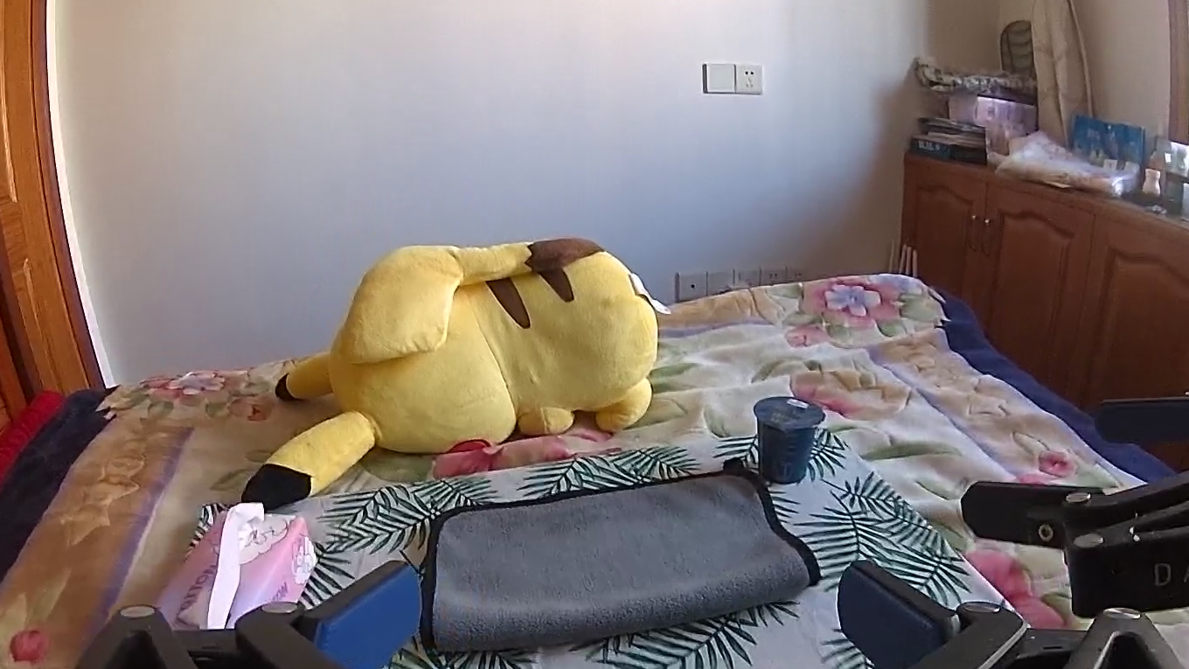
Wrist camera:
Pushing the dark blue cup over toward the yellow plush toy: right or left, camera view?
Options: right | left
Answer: left
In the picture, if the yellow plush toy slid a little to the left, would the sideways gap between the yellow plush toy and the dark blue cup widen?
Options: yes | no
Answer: yes
